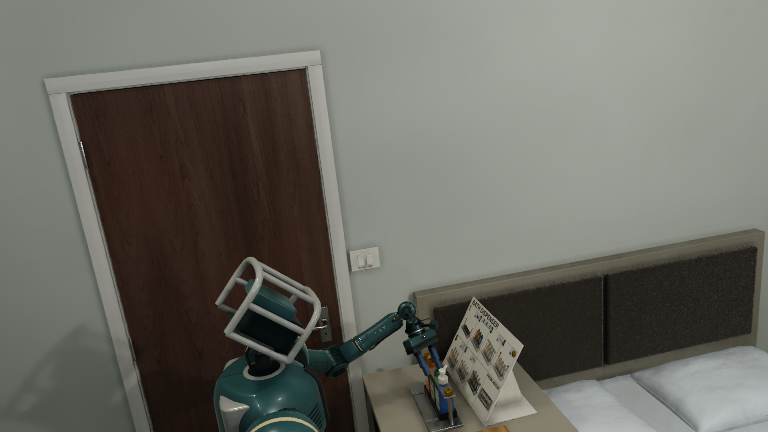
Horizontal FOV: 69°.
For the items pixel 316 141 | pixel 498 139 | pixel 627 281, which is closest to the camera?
pixel 316 141

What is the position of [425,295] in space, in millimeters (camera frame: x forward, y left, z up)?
(2240, -165, -315)

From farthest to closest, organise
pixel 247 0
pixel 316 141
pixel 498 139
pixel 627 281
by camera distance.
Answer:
pixel 627 281
pixel 498 139
pixel 316 141
pixel 247 0

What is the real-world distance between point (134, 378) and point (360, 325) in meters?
0.878

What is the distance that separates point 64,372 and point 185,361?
1.395 ft

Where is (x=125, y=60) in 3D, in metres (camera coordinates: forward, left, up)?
(1.876, 0.859, 0.517)

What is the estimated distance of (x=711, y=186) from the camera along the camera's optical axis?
2.479 metres

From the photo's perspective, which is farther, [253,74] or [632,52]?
[632,52]

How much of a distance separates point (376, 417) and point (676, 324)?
1.434 meters

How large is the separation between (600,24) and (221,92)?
1.459m

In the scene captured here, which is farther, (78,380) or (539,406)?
(78,380)

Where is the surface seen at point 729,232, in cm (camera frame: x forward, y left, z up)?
(255.9, -156.7, -7.5)

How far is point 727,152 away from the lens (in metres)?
2.454

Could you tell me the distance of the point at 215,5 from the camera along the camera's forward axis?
189.2cm

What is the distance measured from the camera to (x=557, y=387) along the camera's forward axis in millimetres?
2293

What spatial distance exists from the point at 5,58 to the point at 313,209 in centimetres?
110.7

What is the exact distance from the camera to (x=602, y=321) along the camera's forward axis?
7.891 feet

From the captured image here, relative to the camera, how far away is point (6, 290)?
197.2 centimetres

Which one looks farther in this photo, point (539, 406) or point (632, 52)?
point (632, 52)

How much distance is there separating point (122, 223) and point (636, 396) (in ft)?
7.076

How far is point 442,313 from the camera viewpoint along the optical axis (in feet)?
7.330

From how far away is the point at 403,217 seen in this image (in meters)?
2.214

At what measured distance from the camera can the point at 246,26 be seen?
75.91 inches
